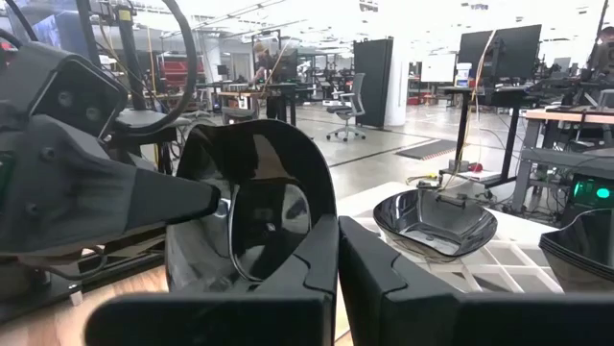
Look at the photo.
farther from lens, pixel 52,136 or pixel 564,86 = pixel 564,86
farther of pixel 494,242 and pixel 261,71 = pixel 261,71
pixel 253,327 distance to camera (centimetres) = 4
3D dist pixel 253,327 to pixel 93,129 (centimetres) = 21
pixel 93,129 depth from viewpoint (centimetres) = 19
